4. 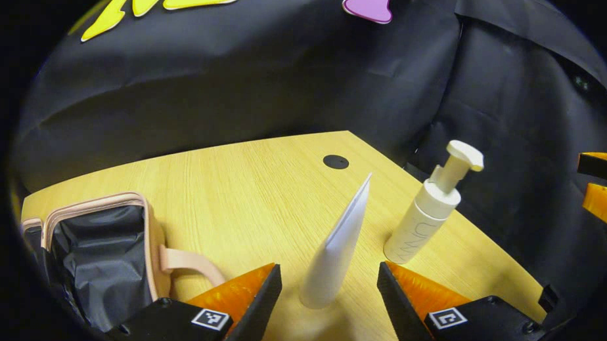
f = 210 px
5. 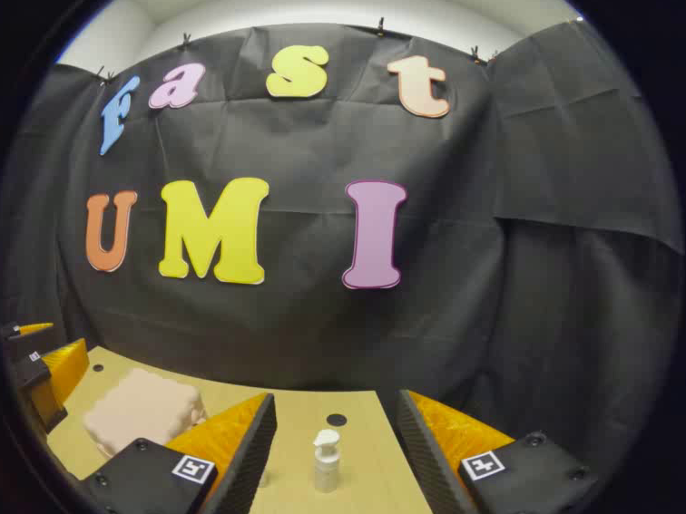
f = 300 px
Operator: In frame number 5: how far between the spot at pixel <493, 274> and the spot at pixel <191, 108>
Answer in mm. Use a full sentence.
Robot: A straight line from the spot at pixel <493, 274> to the spot at pixel <191, 108> would be 1141 millimetres long.
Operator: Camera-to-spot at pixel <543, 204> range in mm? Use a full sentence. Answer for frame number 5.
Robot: The camera sees the spot at pixel <543, 204> at a depth of 656 millimetres.
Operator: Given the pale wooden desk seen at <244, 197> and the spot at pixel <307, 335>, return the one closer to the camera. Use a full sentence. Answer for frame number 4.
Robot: Comparing how far the pale wooden desk seen at <244, 197> and the spot at pixel <307, 335> are from the camera, the nearer is the spot at pixel <307, 335>.
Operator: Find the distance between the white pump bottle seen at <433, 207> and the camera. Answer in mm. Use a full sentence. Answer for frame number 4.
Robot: Seen from the camera, the white pump bottle seen at <433, 207> lies at a depth of 168 millimetres.
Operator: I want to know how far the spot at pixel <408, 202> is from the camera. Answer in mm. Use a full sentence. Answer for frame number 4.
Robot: The spot at pixel <408, 202> appears at a camera distance of 336 millimetres.
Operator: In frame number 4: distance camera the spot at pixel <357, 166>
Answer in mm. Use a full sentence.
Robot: The camera sees the spot at pixel <357, 166> at a depth of 419 millimetres.
